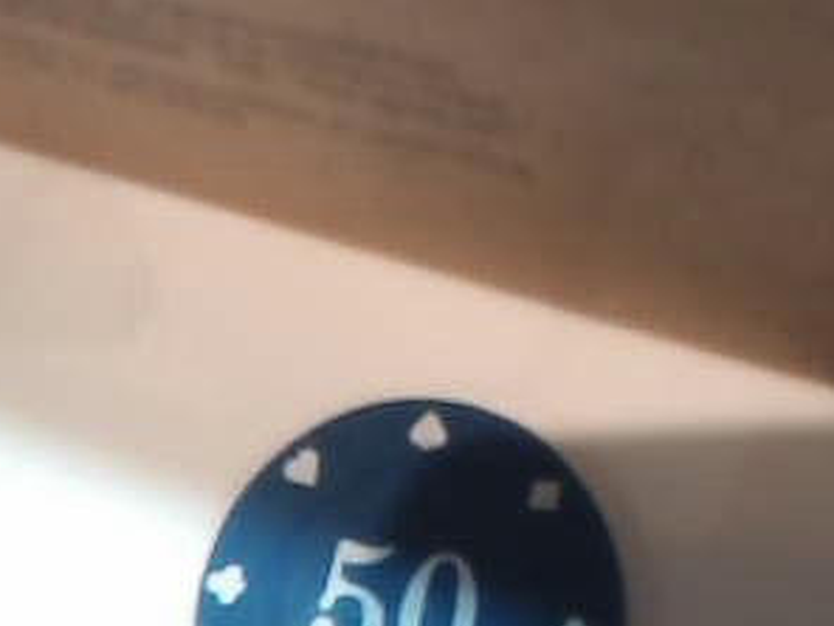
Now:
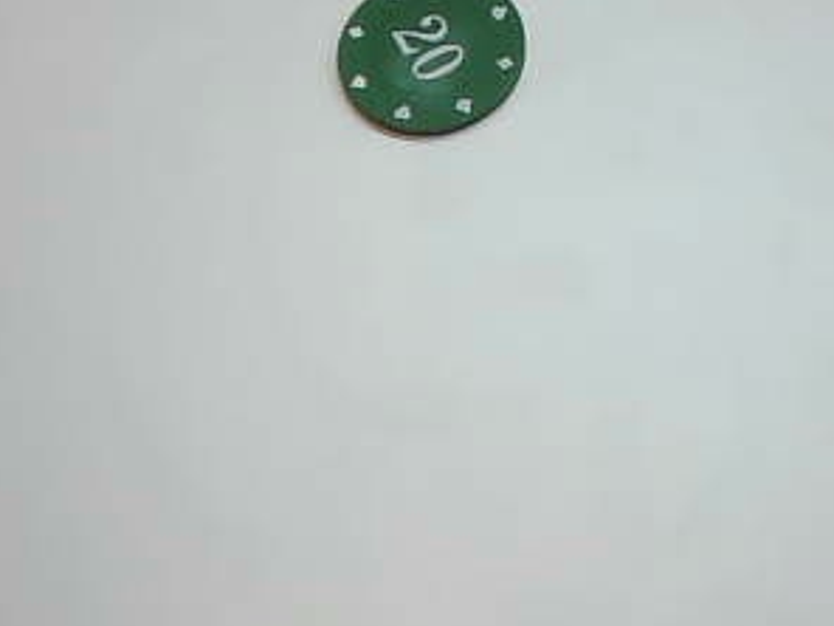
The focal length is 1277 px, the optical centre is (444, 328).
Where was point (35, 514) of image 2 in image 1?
out of view
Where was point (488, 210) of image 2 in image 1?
out of view
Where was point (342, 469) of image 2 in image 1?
out of view
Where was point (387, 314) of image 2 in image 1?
out of view
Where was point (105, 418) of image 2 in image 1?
out of view
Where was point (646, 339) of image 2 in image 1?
out of view
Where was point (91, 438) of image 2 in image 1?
out of view
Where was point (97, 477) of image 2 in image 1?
out of view
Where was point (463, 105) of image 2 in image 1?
out of view
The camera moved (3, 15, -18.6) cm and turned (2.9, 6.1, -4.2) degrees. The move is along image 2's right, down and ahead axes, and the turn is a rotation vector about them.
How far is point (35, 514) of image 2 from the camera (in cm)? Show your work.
Match in image 1: out of view, so can't triangulate
Estimated depth ≈ 23.6 cm
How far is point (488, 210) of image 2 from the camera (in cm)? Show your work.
Match in image 1: out of view, so can't triangulate
Estimated depth ≈ 24.7 cm
